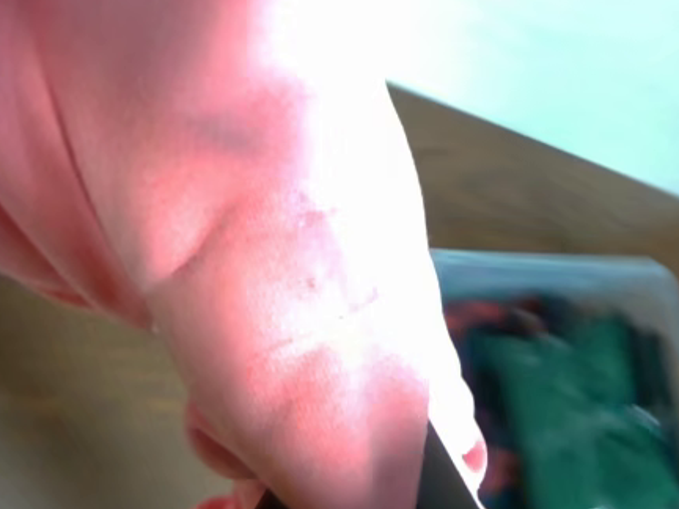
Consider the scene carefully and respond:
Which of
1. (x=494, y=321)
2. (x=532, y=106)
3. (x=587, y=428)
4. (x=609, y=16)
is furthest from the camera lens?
(x=532, y=106)

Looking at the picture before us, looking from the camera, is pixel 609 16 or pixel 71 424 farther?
pixel 609 16

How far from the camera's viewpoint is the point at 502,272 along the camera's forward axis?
0.429 m

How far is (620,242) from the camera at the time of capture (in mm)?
808

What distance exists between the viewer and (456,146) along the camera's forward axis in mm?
632

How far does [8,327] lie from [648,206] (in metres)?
0.972

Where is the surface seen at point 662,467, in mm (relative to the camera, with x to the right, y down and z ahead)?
(260, 172, 399)

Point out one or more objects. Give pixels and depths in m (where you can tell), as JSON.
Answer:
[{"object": "container", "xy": [550, 267], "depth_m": 0.461}, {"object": "pink cloth", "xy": [238, 259]}]

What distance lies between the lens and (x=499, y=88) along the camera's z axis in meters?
0.610

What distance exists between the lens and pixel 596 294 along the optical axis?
54.1 centimetres

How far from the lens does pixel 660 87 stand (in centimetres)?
63.9

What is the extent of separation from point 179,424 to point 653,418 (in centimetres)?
41.5

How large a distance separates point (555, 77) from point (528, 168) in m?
0.145

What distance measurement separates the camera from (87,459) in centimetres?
32.7

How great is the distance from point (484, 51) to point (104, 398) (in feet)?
1.585

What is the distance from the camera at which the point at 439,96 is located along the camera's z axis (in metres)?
0.620

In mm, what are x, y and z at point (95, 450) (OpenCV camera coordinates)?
(-158, 127, 330)

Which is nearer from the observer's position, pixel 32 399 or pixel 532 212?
pixel 32 399
